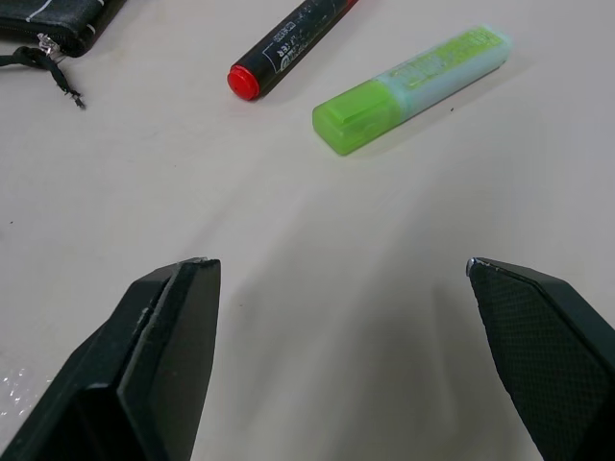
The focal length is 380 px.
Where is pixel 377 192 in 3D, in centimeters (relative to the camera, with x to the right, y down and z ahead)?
(3.0, -1.5, 15.1)

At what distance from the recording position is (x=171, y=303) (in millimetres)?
69

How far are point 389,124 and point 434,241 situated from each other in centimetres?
5.8

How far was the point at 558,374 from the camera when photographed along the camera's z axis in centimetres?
6.6

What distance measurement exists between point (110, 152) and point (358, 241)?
0.381 ft

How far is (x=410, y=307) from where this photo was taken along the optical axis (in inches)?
4.95

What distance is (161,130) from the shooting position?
17.3cm

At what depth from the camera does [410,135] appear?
0.164 meters

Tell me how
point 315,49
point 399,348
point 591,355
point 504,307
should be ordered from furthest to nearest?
1. point 315,49
2. point 399,348
3. point 504,307
4. point 591,355

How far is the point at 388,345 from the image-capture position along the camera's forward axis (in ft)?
0.394

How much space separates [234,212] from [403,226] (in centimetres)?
6.5

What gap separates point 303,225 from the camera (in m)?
0.145

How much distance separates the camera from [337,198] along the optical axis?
0.493ft

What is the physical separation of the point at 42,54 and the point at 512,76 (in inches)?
9.31

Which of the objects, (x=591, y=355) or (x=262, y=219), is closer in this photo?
(x=591, y=355)

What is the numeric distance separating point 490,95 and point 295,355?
5.74 inches

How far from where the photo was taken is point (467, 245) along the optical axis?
13.7 centimetres

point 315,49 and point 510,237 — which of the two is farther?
point 315,49

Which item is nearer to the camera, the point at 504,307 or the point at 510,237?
the point at 504,307

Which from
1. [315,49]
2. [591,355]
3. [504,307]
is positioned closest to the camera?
[591,355]

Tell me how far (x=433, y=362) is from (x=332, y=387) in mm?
32

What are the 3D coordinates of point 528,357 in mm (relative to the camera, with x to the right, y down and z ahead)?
(45, 26, 75)

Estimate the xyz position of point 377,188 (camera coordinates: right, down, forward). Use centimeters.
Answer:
(3.0, -1.7, 15.2)
